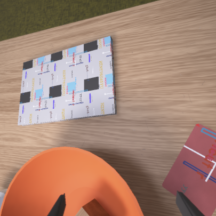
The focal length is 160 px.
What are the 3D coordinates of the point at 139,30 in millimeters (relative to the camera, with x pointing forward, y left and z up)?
(250, -48, 119)

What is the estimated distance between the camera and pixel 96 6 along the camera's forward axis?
117.6 centimetres

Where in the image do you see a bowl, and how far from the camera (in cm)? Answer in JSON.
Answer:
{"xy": [79, 190], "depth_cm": 22.5}

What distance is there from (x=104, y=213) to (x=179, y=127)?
0.456ft

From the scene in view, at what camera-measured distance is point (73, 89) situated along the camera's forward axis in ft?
0.850

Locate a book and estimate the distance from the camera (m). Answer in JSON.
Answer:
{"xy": [69, 85], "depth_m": 0.264}

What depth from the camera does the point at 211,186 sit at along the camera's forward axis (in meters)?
0.176

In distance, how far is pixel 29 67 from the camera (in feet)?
1.010

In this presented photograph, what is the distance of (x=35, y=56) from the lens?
1.058ft

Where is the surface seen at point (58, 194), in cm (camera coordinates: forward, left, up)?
(23.2, 7.1, -12.4)

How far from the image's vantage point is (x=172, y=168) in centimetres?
19.3

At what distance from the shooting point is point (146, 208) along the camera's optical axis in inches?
7.66

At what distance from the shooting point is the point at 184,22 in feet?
0.746

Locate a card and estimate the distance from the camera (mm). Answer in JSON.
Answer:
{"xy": [205, 168], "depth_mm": 182}
